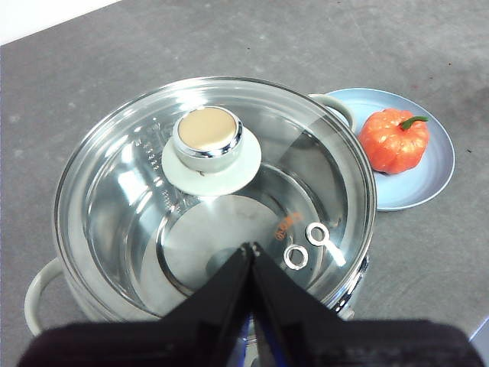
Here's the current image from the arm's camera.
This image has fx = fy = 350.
the orange pumpkin breadth - 7.3 cm
camera-nearest of the orange pumpkin and the lid - the lid
